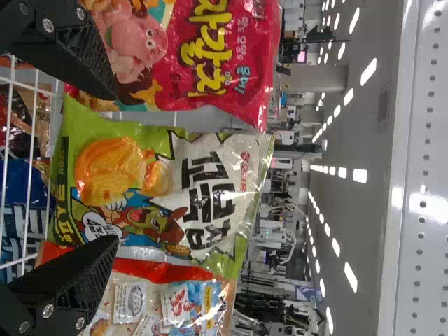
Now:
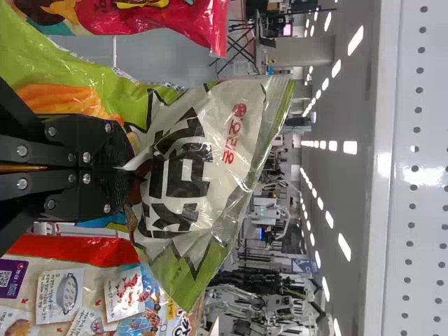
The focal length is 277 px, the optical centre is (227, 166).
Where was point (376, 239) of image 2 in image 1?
[387, 295]
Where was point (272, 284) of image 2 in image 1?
[275, 311]
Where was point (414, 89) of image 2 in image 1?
[422, 173]
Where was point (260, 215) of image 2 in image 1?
[266, 238]
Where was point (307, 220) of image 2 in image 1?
[313, 245]
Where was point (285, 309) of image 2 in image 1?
out of view
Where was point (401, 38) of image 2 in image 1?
[412, 132]
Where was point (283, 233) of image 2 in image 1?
[288, 258]
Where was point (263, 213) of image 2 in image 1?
[269, 236]
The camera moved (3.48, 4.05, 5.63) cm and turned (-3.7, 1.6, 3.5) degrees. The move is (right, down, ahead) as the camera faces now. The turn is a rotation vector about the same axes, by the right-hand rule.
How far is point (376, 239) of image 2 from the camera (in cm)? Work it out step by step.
In image 1: (387, 295)
Lens distortion: small
With the camera's turn undone = (387, 295) rotated by (3.7, -1.6, -3.5) degrees = (380, 263)
Parallax in y = 263 - 239 = 24 px
Pixels from centre = 263 - 166 = 97 px
Depth = (focal length × move down - pixels from centre × move ahead) / parallax = (277 × 4.05 - 97 × 5.63) / 24 = (1121.85 - 546.11) / 24 = 575.74 / 24 = 24.0 cm
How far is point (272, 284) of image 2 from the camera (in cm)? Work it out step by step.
In image 1: (275, 311)
Lens distortion: small
With the camera's turn undone = (275, 311) rotated by (3.7, -1.6, -3.5) degrees = (274, 286)
Parallax in x = 274 - 272 = 2 px, too small to triangulate
Depth by eye ≈ 351.9 cm
